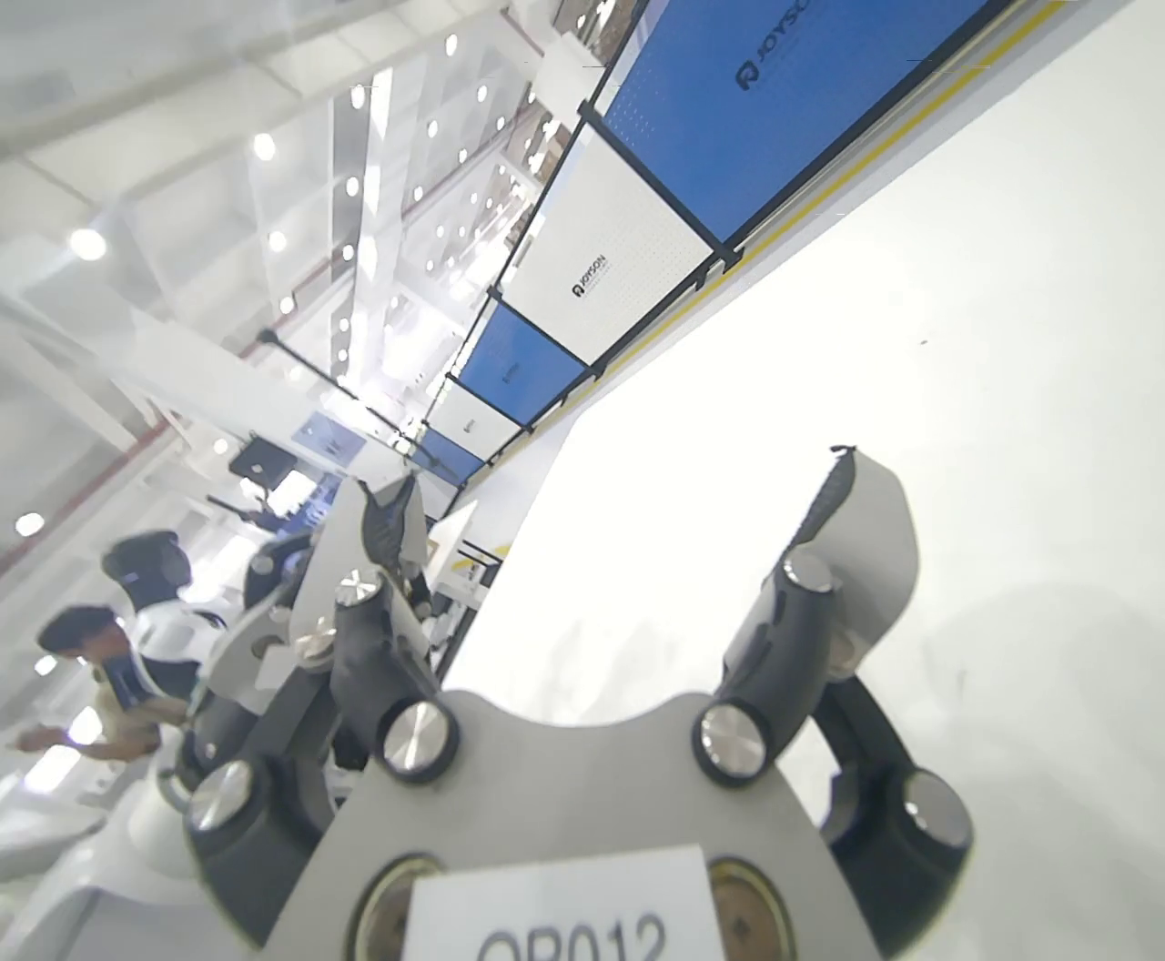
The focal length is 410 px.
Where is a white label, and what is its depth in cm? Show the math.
Location: (644, 905)
Edges: (410, 903), (713, 903)
Apparent span = 713 - 410 = 303 px
Actual span ≈ 3.2 cm
Distance = focal length × actual span / apparent span = 410 × 3.2 / 303 = 4.3 cm
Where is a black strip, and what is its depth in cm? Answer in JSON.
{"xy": [588, 111], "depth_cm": 96.7}
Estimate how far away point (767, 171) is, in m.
0.977
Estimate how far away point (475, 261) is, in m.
5.090
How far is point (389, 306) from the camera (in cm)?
490.8
